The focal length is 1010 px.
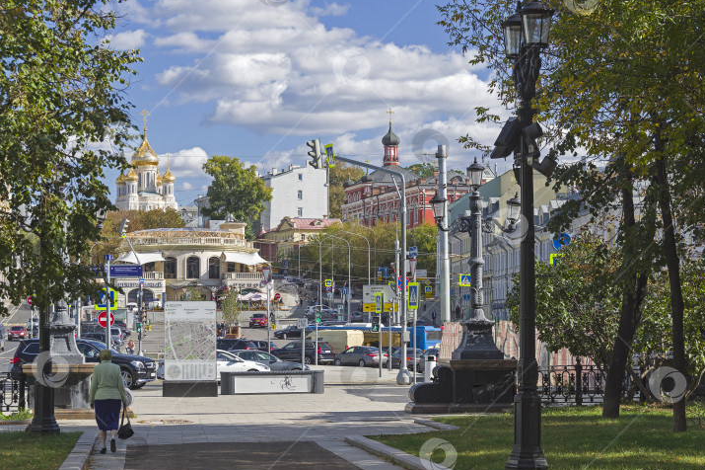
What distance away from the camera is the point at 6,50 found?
13012 millimetres

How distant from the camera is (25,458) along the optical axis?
44.5 ft

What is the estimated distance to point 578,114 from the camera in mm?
14354

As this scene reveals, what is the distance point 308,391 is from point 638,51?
21634mm

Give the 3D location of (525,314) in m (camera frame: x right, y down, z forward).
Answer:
(2.03, 0.94, 11.92)

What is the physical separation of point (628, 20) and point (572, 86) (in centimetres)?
158

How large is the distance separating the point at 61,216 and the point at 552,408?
12.3m

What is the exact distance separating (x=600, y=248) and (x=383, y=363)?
36010 mm

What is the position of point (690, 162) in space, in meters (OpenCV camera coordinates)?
(5.19, -1.11, 15.58)

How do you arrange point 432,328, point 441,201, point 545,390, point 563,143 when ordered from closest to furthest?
1. point 563,143
2. point 545,390
3. point 441,201
4. point 432,328

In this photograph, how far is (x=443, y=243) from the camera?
37.1 m

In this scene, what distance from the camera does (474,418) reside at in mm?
20911

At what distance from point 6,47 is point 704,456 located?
10334 mm

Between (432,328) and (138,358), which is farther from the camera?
(432,328)

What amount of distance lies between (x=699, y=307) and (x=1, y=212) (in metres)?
13.3

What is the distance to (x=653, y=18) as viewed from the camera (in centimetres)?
1235

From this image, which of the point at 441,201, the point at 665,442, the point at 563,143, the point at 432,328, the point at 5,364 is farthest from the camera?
the point at 432,328

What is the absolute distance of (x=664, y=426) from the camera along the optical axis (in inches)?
669

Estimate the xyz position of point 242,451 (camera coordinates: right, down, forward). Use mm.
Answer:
(-1722, 3375, 15702)

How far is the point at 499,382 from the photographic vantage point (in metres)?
23.8

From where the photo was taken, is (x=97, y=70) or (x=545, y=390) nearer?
(x=97, y=70)

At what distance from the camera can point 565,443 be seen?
47.6 ft

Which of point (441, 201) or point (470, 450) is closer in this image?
point (470, 450)
